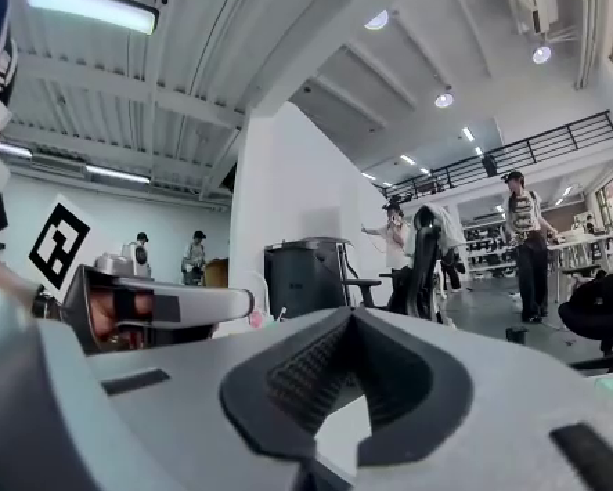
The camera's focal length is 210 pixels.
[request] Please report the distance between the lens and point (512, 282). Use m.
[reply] 3.110 m.
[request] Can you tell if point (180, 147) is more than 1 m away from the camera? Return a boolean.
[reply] True
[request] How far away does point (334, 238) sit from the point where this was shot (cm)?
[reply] 169.9 cm.
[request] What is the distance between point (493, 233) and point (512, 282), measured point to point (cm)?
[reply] 164.0 cm.
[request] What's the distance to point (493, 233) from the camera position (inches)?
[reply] 162.1 in.
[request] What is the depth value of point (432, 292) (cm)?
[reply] 113.7 cm.
